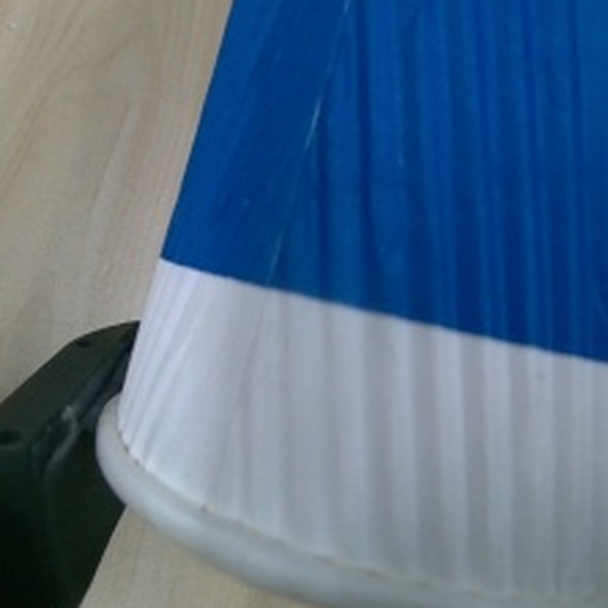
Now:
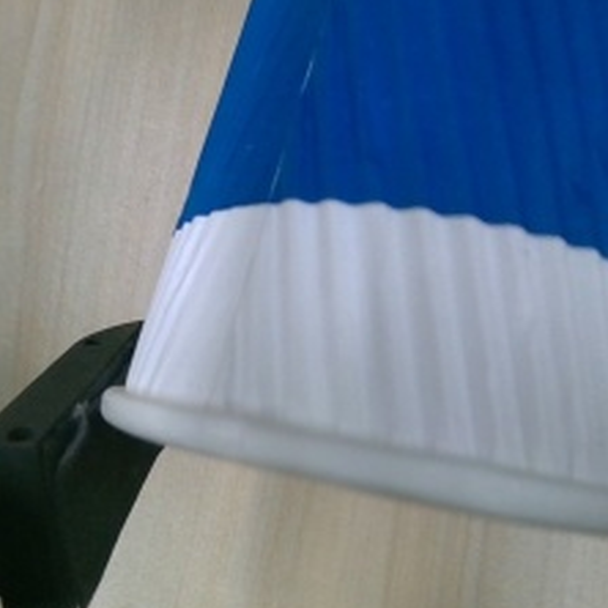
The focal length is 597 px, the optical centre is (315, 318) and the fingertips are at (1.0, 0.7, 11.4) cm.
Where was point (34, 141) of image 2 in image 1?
[106, 230]
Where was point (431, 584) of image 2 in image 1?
out of view
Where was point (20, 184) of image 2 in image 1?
[89, 267]
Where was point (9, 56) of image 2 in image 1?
[93, 158]
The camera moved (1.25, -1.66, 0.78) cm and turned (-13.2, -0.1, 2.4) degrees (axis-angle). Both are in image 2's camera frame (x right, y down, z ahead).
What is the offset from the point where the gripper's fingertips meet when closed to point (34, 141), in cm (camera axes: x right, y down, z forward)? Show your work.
Match in image 1: (106, 230)
Lens distortion: small
With the camera's turn undone = (106, 230) rotated by (13.2, 0.1, -2.4) degrees = (88, 92)
Disparity in x = 88 − 34 = 54 px
Pixels from centre = 88 − 315 = -227 px
Depth = (focal length × move right − pixels from centre × move ahead) ÷ disparity = (597 × 1.25 − (-227) × 0.78) ÷ 54 = (746.25 − (-177.06)) ÷ 54 = 923.31 ÷ 54 = 17.1 cm
Right of the camera = (x − centre x) × depth ÷ focal length = (34 − 315) × 17.1 ÷ 597 = -8.0 cm
Down from the camera = (y − centre y) × depth ÷ focal length = (141 − 318) × 17.1 ÷ 597 = -5.1 cm
From the fingertips = (right, down, depth) − fingertips = (-8.0, -5.1, 17.1) − (1.0, 0.7, 11.4) = (-9.0, -5.8, 5.7) cm
Would the fingertips close on that exact spot? no
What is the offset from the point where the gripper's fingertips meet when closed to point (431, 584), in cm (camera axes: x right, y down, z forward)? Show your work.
Match in image 1: out of view, so can't triangulate
Estimated depth ≈ 16.7 cm
Right of the camera = (x − centre x) × depth ÷ focal length = (431 − 315) × 16.7 ÷ 597 = 3.2 cm
Down from the camera = (y − centre y) × depth ÷ focal length = (584 − 318) × 16.7 ÷ 597 = 7.4 cm
From the fingertips = (right, down, depth) − fingertips = (3.2, 7.4, 16.7) − (1.0, 0.7, 11.4) = (2.2, 6.7, 5.3) cm
Would the fingertips close on that exact spot? no
